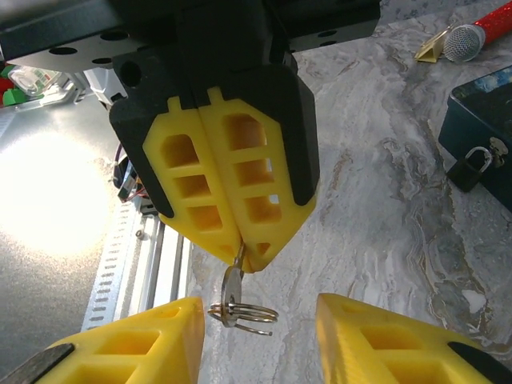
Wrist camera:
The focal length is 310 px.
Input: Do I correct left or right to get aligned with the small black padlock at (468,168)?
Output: right
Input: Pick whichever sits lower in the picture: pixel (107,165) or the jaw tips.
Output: the jaw tips
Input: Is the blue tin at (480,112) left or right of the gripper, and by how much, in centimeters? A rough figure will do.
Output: 23 to the right
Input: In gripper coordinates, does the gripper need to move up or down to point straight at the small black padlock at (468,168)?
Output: down
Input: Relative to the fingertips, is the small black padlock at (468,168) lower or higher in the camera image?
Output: higher
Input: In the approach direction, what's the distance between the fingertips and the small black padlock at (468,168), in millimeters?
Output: 251
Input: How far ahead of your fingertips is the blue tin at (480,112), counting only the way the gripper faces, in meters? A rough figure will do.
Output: 0.26
